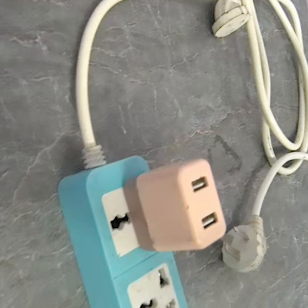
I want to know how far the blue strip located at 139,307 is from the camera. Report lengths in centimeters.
about 21.2 centimeters
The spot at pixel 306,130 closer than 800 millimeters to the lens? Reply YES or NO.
YES
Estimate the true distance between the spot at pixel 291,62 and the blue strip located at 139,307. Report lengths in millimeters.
about 357 millimeters
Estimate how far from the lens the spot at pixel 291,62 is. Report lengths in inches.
about 18.3 inches
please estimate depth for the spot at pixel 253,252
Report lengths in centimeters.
about 29.1 centimeters
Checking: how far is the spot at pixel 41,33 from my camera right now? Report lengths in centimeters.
about 23.0 centimeters
